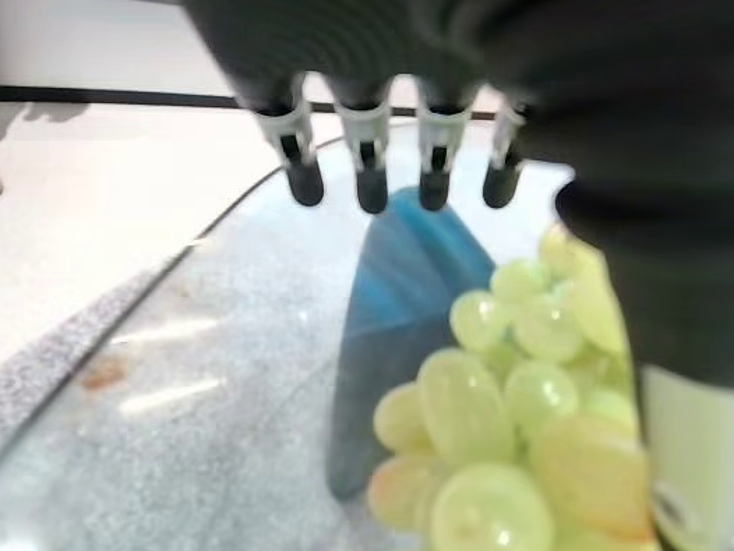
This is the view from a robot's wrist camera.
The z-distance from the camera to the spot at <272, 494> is 15 cm.
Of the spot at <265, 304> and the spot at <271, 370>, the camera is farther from the spot at <265, 304>.
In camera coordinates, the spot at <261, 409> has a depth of 18 cm.
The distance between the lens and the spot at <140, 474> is 15 cm.
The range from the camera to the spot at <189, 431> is 17 cm.
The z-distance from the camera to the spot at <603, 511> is 8 cm.
